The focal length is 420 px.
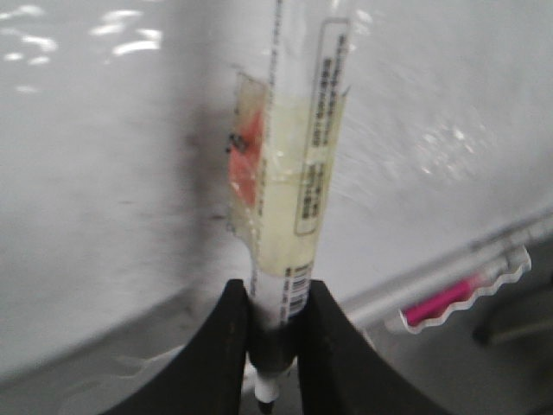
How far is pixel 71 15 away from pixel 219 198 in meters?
0.062

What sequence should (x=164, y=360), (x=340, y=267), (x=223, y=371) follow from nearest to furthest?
(x=223, y=371) → (x=164, y=360) → (x=340, y=267)

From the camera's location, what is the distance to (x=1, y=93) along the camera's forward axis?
0.090 metres

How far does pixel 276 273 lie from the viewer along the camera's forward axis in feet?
0.323

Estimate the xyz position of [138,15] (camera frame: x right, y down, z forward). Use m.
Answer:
(-0.032, -0.040, 0.098)

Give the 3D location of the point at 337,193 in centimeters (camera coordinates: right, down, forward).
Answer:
(2.3, 0.1, 16.1)

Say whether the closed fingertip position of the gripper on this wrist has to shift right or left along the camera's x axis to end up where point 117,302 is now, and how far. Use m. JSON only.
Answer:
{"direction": "left", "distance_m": 0.046}

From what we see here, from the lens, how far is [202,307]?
14.5cm

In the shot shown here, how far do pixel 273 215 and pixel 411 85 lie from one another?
3.76 inches

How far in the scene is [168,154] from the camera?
11.6 cm

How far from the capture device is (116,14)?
0.095 meters

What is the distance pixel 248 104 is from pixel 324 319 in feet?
0.166

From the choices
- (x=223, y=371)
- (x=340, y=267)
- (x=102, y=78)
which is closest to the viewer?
(x=223, y=371)

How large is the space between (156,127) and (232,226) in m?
0.032

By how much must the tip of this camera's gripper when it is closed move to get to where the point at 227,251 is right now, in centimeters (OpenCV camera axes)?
(-1.6, -1.3, 2.5)

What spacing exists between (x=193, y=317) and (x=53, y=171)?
0.069 m

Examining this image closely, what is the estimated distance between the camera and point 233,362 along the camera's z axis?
0.076 meters

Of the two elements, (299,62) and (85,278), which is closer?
(299,62)

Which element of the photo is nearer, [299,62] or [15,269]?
[299,62]

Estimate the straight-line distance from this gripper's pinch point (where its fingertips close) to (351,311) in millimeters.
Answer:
86

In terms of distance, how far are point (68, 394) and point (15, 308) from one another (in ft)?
0.119

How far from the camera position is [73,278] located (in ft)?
0.378

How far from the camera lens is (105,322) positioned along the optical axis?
126mm

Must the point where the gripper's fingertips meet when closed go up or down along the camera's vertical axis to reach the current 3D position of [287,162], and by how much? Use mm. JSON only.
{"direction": "up", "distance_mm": 39}

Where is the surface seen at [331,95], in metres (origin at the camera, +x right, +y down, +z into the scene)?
(0.010, -0.018, 0.081)

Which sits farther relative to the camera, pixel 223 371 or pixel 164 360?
pixel 164 360

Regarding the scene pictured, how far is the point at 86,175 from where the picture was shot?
0.349 ft
